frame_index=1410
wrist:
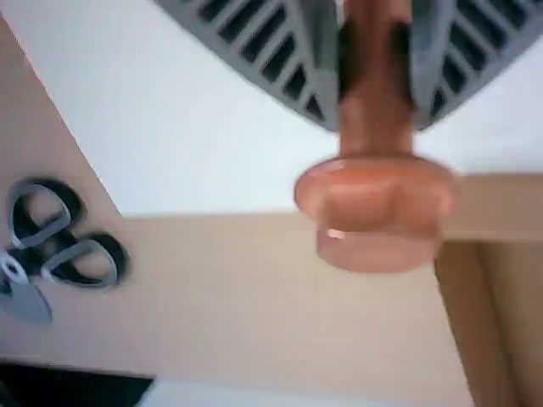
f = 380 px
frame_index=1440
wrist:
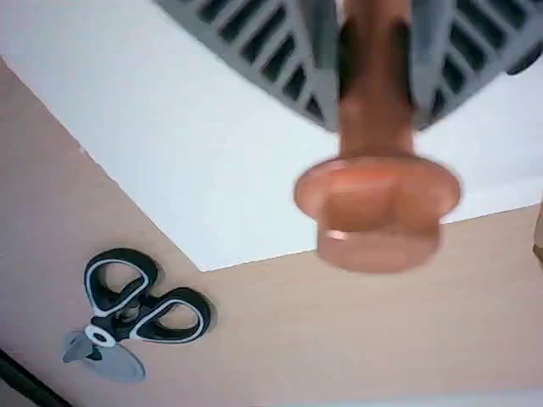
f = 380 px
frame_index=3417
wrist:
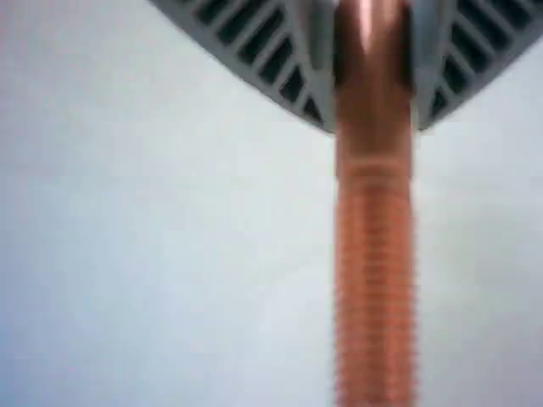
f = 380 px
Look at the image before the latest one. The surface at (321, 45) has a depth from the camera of 72 millimetres.
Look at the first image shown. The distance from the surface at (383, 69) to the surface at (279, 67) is 24 millimetres.
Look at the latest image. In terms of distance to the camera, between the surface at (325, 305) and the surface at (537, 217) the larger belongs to the surface at (325, 305).
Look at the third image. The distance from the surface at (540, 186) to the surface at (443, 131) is 50 millimetres.
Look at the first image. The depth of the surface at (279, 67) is 73 millimetres.
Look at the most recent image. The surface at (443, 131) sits 141 millimetres from the camera.
